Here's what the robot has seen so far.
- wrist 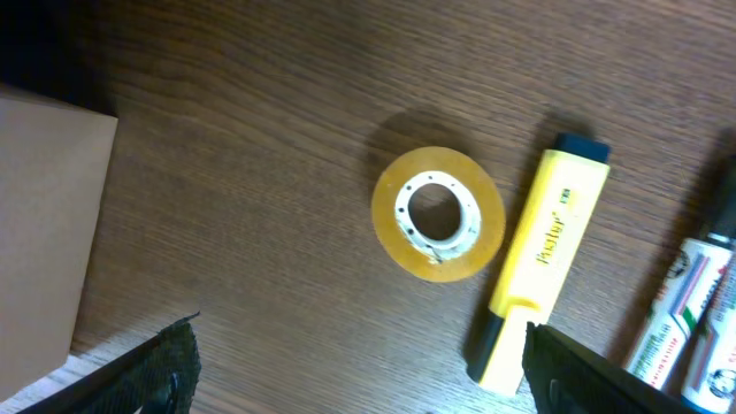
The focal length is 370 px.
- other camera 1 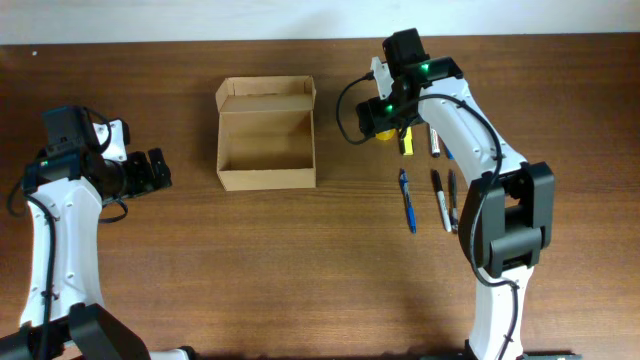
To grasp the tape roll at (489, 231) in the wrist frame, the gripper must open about 0.059 m.
